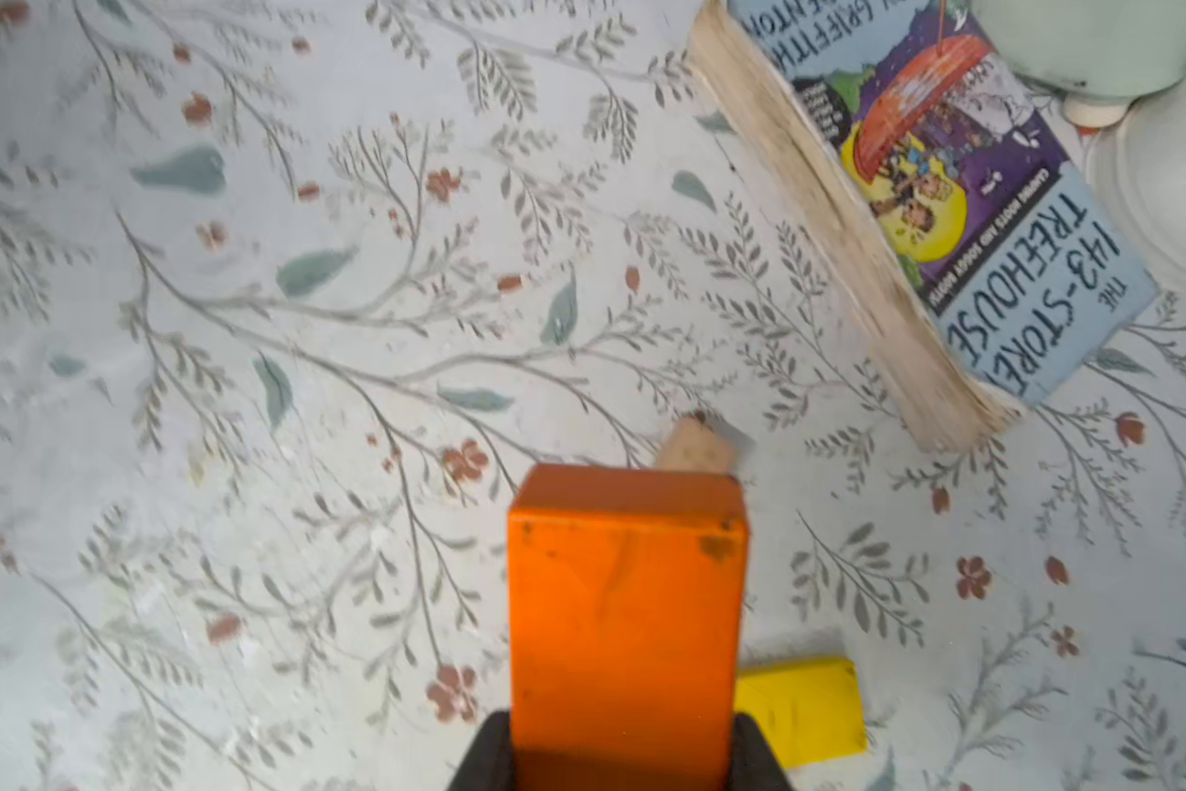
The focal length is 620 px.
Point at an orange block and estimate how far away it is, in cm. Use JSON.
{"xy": [628, 545], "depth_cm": 7.5}
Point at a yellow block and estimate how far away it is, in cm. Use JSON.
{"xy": [798, 698], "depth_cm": 21.9}
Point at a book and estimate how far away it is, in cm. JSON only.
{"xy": [975, 252], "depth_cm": 25.0}
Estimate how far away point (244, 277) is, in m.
0.233
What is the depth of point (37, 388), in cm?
21.5
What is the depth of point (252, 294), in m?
0.232
